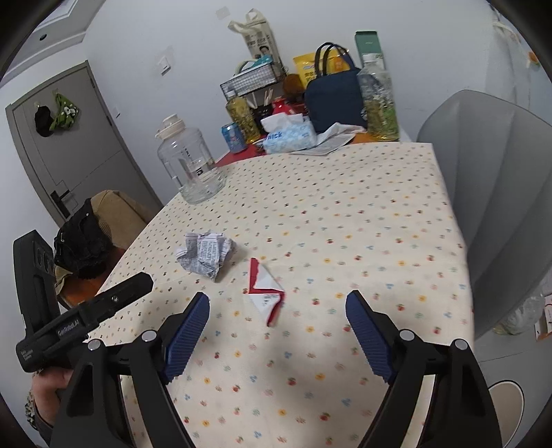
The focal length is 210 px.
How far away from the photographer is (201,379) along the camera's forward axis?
0.18m

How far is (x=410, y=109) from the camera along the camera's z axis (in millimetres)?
645

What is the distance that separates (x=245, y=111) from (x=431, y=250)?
2.520 feet

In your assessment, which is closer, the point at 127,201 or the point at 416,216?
the point at 416,216

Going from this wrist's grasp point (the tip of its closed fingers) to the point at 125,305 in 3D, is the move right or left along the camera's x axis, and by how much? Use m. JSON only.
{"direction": "left", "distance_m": 0.120}

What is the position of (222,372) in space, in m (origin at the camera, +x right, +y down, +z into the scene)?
(-0.056, 0.141, 0.182)

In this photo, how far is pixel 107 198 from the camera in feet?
1.85

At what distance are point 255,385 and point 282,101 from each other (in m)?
0.69

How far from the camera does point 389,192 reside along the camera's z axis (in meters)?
0.30

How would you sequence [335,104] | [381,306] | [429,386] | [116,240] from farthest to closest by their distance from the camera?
[116,240] > [335,104] > [381,306] > [429,386]

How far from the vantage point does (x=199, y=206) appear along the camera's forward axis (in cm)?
48.3

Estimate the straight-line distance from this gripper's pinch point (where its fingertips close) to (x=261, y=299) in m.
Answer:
0.11

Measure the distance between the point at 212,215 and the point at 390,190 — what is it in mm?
342

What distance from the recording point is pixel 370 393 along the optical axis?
0.417 feet

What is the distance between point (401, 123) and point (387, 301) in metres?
0.88

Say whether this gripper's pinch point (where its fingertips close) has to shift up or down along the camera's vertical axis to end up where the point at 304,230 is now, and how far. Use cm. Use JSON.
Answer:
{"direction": "up", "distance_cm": 4.5}

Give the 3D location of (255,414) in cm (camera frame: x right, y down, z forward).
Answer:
(-1.9, 16.1, 14.1)

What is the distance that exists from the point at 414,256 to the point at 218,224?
0.33 metres

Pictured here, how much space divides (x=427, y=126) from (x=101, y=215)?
3.469 ft

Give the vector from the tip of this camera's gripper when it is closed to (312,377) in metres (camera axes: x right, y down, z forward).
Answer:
(0.031, 0.088, 0.027)

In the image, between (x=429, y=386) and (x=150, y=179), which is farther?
(x=150, y=179)

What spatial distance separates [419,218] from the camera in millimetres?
242

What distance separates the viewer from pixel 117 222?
0.58 metres

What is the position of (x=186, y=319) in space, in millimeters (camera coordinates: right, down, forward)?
(-41, 38, 85)

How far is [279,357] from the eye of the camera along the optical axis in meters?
0.18

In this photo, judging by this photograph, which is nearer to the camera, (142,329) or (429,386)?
(429,386)

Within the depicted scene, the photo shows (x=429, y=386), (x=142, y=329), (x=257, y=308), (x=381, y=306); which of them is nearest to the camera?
(x=429, y=386)
